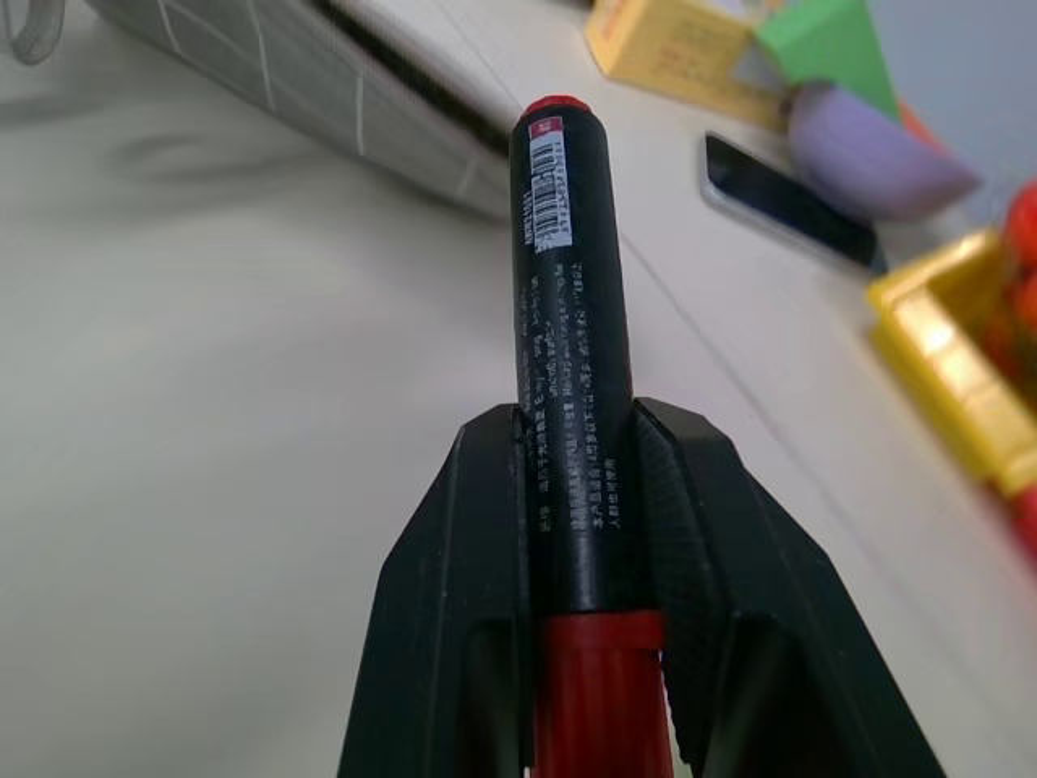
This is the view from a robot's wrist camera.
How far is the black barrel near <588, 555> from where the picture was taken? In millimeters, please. It's about 78 millimeters away.
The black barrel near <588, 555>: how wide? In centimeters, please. Roughly 1.6 centimeters.
